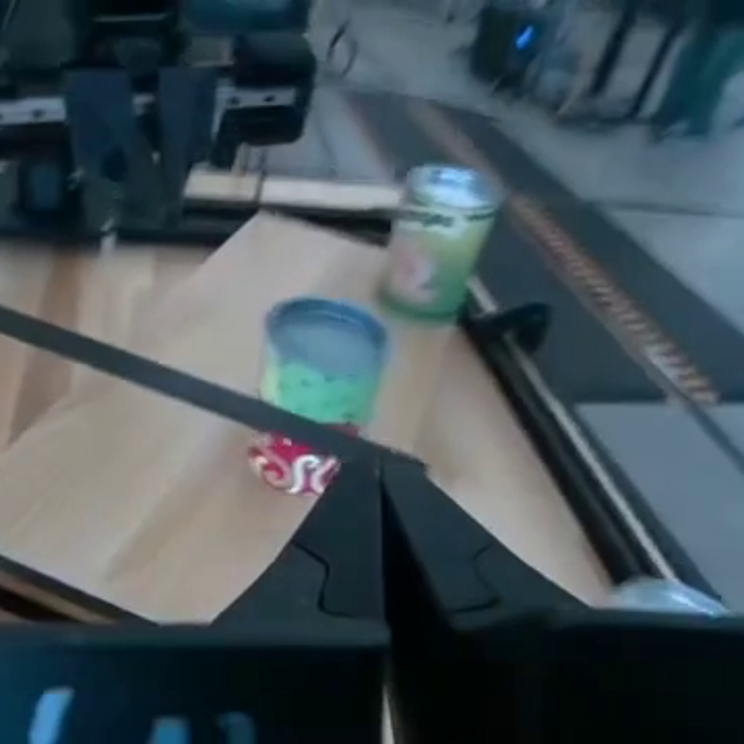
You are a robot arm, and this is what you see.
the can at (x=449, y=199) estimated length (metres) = 0.118
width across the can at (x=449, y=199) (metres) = 0.067
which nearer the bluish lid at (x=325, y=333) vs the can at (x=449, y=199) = bluish lid
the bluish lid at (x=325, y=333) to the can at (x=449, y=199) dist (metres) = 0.188
